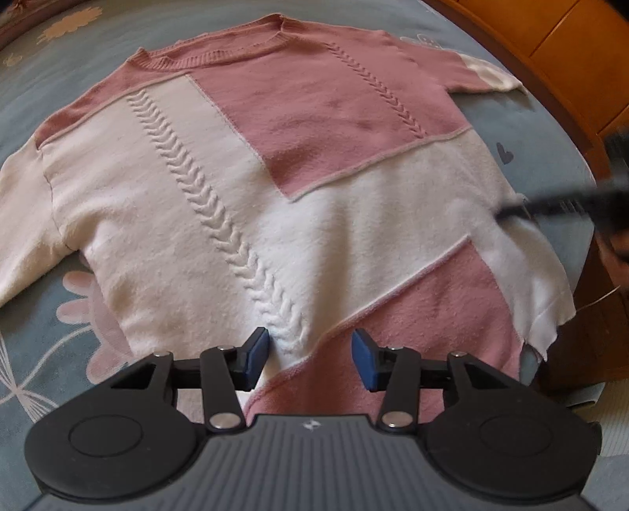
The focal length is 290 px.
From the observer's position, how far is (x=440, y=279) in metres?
0.22

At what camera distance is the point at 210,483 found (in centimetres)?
4.1

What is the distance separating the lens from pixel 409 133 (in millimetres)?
274

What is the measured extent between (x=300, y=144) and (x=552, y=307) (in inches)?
12.59

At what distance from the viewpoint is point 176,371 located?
86 millimetres

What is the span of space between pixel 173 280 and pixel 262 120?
157 millimetres

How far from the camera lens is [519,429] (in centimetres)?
4.8

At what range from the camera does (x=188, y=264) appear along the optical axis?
0.588 feet

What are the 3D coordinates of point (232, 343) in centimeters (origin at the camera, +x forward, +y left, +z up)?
(17.0, 4.9, -4.9)

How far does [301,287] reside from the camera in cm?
19.2

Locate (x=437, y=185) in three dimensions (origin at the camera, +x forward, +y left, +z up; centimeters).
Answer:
(25.8, -12.0, 7.5)

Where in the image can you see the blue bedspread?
(47, 354)

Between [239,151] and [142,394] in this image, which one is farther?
[239,151]

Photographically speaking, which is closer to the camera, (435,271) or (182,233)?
(182,233)

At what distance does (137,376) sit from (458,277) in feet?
0.77

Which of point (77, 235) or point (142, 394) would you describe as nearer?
point (142, 394)

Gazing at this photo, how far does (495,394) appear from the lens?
2.39 inches

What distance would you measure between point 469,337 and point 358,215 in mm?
135
